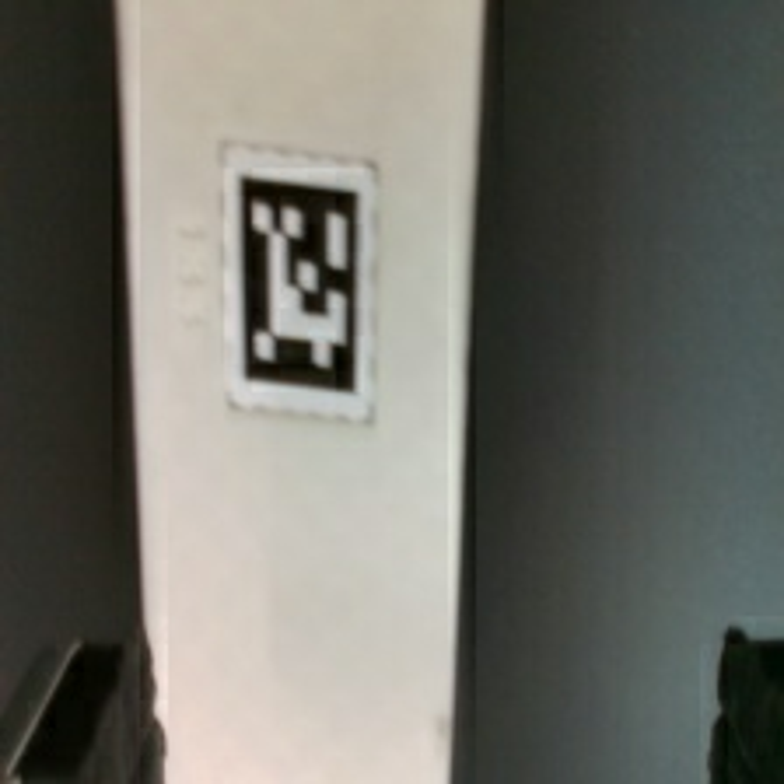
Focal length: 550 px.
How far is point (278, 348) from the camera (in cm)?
9.4
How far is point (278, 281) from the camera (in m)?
0.09
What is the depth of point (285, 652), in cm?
10.1
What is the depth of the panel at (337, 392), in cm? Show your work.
Real size ≈ 5.6 cm
Edges: (138, 392), (463, 392)
Apparent size = 463 − 138 = 325 px
Depth = focal length × real size ÷ apparent size = 550 × 5.6 ÷ 325 = 9.5 cm
